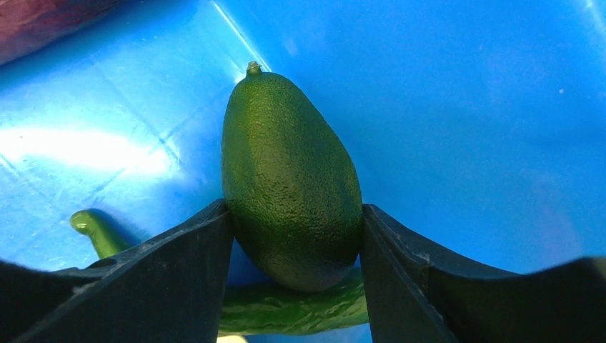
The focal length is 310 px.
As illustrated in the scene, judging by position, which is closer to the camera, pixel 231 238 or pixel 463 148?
pixel 463 148

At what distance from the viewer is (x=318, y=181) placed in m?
0.11

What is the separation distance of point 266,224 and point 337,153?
39 mm

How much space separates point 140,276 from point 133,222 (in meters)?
0.10

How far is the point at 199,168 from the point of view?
0.15 m

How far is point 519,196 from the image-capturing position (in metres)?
0.10

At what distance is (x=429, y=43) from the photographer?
0.09 m

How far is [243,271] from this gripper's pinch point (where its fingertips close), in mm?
43

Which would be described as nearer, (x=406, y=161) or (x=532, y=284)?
(x=532, y=284)

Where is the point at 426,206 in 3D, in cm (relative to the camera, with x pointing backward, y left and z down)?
(-14.9, -6.1, 1.8)

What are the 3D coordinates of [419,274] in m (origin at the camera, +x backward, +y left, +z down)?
(-0.073, -0.028, 0.025)

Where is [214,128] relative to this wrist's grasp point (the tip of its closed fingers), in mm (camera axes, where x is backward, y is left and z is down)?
(-7, 41, -39)

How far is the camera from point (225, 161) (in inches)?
4.91

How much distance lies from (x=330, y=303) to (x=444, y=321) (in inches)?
3.79

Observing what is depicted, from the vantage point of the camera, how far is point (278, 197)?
0.11 metres

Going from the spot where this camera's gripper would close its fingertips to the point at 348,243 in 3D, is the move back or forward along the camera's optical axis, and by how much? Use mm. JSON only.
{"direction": "back", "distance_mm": 31}

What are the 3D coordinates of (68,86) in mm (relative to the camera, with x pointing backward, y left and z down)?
(-136, 103, -37)

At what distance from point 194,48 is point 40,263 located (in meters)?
0.12

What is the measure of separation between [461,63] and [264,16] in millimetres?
92

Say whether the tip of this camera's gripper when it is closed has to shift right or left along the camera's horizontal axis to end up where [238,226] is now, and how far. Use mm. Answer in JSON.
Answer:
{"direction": "left", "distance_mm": 22}

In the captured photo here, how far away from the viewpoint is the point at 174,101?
0.15 meters

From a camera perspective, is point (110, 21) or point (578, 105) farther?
point (110, 21)

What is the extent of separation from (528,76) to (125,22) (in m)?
0.16

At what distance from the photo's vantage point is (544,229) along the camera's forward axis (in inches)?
4.20

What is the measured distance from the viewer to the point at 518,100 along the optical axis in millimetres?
82

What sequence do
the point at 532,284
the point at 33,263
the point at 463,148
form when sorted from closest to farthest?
the point at 532,284
the point at 463,148
the point at 33,263

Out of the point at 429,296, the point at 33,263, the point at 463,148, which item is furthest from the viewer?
the point at 33,263
